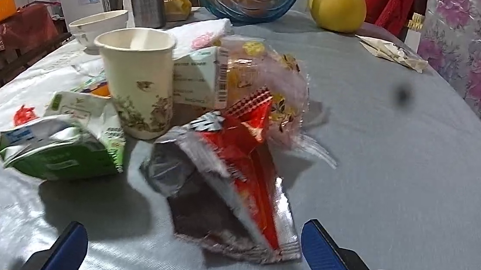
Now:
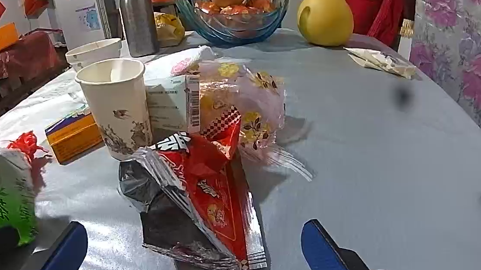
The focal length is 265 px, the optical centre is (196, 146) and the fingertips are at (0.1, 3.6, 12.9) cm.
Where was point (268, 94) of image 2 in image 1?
[294, 76]
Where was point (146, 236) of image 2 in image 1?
[175, 224]
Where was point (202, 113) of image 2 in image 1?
[228, 90]
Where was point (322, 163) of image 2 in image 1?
[345, 151]
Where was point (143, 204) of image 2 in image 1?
[172, 189]
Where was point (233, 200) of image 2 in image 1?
[260, 185]
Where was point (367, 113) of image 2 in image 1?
[382, 103]
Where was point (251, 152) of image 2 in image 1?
[276, 135]
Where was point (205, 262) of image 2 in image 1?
[236, 252]
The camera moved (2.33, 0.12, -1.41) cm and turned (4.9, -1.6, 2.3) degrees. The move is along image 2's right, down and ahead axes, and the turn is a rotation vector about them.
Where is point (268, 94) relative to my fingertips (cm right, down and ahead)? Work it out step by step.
In image 1: (294, 76)
Lens distortion: too large to triangulate
Estimated depth ≈ 23.0 cm
Right of the camera ≈ 6.6 cm
Down from the camera ≈ -4.7 cm
Offset = (right, down, depth) - fingertips = (6.6, -4.7, 23.0) - (0.1, 3.6, 12.9) = (6.5, -8.3, 10.1) cm
Between the fingers? no
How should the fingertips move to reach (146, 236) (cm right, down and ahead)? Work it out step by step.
In image 1: (175, 224)
Lens distortion: small
Corrected for the turn = (175, 224) rotated by (-4.9, 1.6, -2.3) degrees = (186, 250)
Parallax in x = 186 - 146 = 40 px
Pixels from centre = 186 - 196 = -10 px
Depth = (focal length · move right - pixels from centre · move ahead) / parallax = (265 · 2.33 - (-10) · (-1.41)) / 40 = (617.45 - 14.1) / 40 = 603.35 / 40 = 15.1 cm
Right of the camera ≈ -3.0 cm
Down from the camera ≈ 5.4 cm
Offset = (right, down, depth) - fingertips = (-3.0, 5.4, 15.1) - (0.1, 3.6, 12.9) = (-3.1, 1.8, 2.2) cm
Between the fingers? no
